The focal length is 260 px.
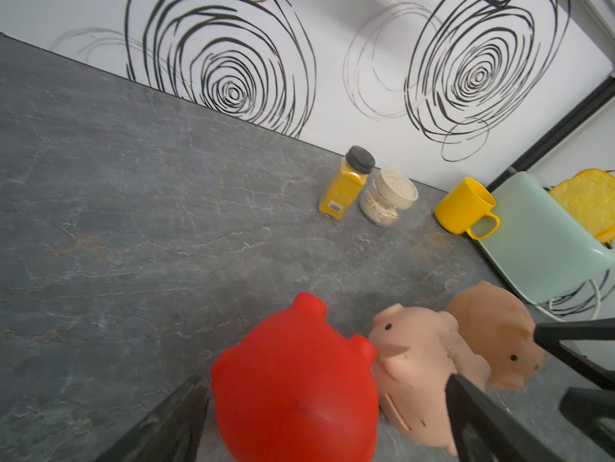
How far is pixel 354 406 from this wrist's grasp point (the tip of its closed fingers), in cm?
8.9

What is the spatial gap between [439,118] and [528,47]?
0.631 feet

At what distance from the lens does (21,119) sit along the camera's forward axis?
30.5 centimetres

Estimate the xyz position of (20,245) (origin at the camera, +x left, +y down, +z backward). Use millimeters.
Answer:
(239, 12, -232)

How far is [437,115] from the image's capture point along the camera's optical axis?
581 millimetres

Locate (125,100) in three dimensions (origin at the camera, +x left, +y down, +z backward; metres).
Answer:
(0.259, -0.174, -0.390)

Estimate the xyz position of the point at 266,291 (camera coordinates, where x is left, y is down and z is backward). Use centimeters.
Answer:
(4.5, 6.4, -29.7)

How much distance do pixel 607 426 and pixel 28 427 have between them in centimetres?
34.1

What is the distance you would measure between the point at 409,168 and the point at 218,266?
56.6 cm

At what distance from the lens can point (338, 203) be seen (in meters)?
0.40

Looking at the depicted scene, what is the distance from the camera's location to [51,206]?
0.26m

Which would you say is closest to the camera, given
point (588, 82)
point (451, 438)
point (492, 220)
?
point (451, 438)

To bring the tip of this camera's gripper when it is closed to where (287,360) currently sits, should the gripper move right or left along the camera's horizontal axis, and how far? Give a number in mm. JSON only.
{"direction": "left", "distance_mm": 18}

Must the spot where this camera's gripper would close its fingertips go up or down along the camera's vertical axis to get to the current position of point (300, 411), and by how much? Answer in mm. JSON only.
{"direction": "down", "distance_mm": 45}

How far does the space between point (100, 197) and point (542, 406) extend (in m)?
0.64

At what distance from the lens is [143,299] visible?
0.24 meters

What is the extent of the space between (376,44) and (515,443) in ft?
1.83

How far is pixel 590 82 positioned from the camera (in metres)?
0.55

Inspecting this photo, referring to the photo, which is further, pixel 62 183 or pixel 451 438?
pixel 62 183

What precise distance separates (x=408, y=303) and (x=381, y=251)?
3.50 inches

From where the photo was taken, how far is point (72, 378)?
0.20 meters

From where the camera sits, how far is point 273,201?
1.284ft

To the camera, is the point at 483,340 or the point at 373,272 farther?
the point at 373,272

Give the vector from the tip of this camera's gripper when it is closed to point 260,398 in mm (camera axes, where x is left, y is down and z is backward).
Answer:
(34, 41, -59)

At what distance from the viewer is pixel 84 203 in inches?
10.86

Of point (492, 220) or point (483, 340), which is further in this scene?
point (492, 220)

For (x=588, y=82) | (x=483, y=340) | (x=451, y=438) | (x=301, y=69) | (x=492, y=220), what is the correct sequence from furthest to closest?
(x=588, y=82) > (x=492, y=220) > (x=301, y=69) > (x=483, y=340) > (x=451, y=438)
